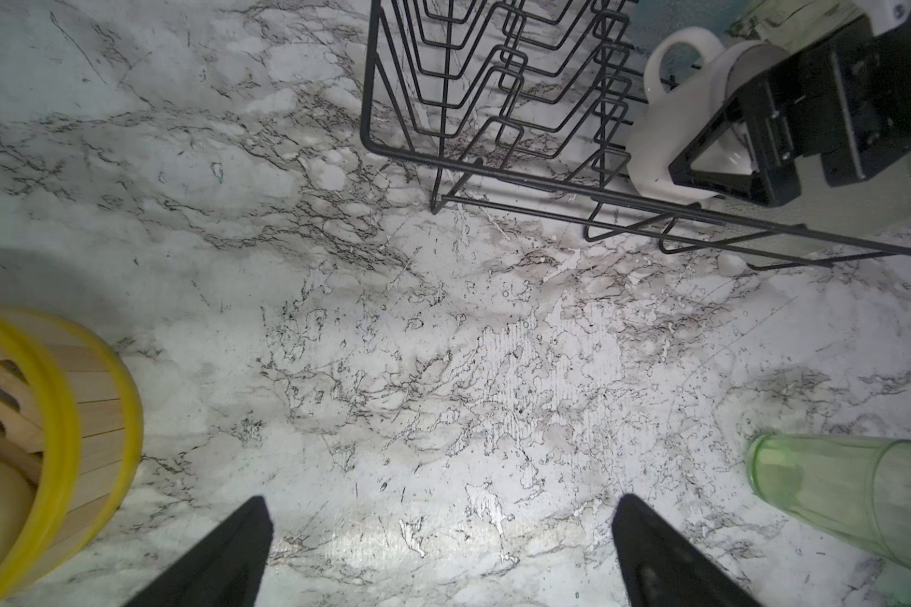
To grab the handle near (698, 37), should the gripper move toward the right or left side of the image? -> right
Going to the cup near (681, 109) and then back again, does the gripper move rightward first, in the camera's view? -> yes
